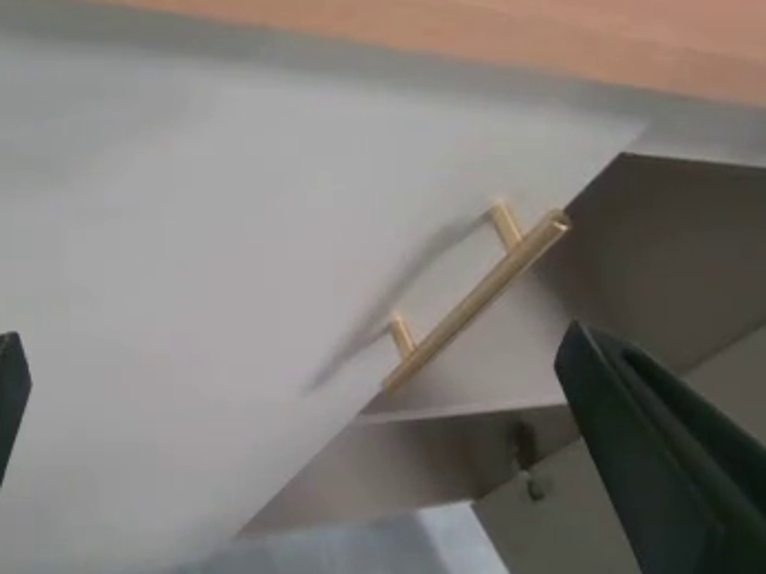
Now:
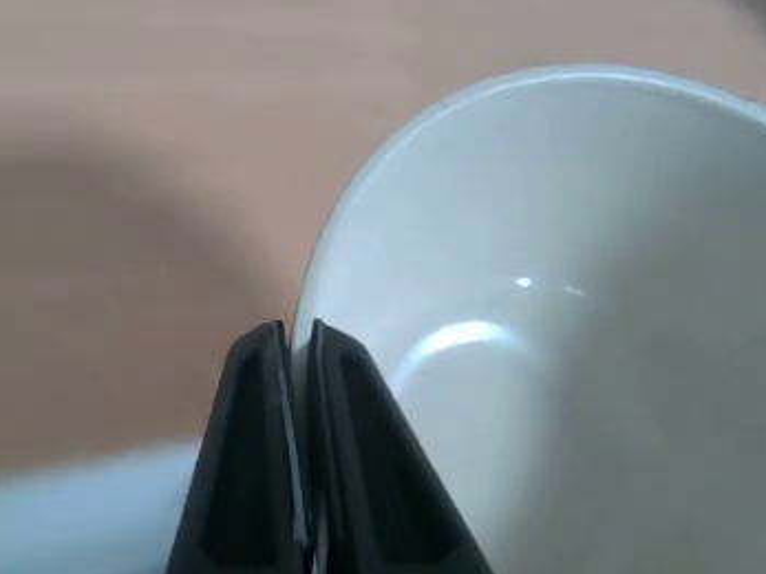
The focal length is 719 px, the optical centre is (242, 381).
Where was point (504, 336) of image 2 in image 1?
out of view
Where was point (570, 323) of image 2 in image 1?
out of view
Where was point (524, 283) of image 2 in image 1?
out of view
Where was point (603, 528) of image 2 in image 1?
out of view
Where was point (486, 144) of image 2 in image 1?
out of view
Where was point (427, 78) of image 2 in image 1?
out of view
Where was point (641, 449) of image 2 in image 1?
out of view
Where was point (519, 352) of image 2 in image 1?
out of view
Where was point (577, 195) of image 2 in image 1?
out of view
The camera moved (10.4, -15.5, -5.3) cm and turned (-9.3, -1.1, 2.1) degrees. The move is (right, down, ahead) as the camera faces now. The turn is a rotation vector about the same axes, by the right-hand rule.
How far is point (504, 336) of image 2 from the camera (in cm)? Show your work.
Same point in image 1: out of view, so can't triangulate
Depth ≈ 17.2 cm
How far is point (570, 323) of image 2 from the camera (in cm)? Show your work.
Same point in image 1: out of view, so can't triangulate
Depth ≈ 17.2 cm
